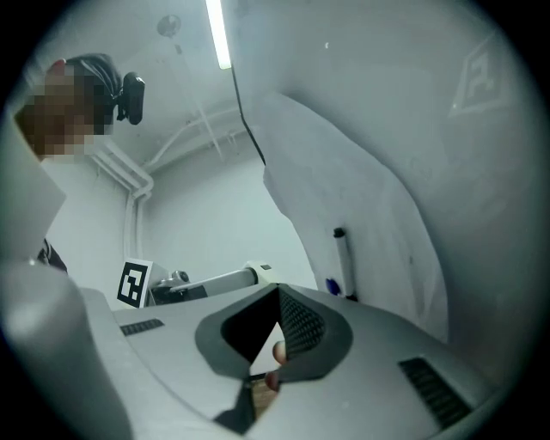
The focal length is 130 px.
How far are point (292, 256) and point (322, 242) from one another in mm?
1305

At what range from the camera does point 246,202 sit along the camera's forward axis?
5.351ft

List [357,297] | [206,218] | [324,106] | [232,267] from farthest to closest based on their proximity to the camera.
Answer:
[206,218]
[232,267]
[357,297]
[324,106]

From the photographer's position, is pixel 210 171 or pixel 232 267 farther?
pixel 210 171

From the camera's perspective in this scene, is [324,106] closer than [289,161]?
Yes

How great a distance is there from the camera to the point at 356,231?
8.9cm

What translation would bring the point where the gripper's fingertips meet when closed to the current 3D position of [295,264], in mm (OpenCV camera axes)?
(210, 426, 1264)

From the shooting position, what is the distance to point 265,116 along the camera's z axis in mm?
182

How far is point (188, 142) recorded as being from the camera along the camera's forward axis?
1.627m

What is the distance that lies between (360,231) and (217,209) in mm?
1725

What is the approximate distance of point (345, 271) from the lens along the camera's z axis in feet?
0.396

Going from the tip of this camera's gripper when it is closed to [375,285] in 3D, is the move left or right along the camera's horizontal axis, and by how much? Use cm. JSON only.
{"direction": "right", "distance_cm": 8.6}

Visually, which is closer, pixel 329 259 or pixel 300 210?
pixel 329 259

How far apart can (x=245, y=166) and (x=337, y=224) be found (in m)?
1.988

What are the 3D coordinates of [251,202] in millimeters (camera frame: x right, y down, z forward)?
(-322, -231, 1632)

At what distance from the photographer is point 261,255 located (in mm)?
1398

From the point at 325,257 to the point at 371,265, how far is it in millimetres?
82

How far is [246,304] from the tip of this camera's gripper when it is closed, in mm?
35

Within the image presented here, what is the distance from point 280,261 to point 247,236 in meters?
0.474

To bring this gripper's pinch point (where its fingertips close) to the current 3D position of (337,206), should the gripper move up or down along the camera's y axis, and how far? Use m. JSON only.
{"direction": "up", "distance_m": 0.064}

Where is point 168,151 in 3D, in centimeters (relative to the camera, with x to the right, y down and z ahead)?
(-172.6, -109.6, 156.7)

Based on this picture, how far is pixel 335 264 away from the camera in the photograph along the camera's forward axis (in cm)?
14.1

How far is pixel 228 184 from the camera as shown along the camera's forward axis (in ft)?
5.680

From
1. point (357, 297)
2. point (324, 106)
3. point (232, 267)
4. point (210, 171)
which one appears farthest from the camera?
point (210, 171)

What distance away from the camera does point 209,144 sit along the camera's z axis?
2012 mm

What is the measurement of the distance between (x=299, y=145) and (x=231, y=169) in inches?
77.94

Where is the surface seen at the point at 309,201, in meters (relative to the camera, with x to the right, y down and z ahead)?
(0.037, -0.021, 0.140)
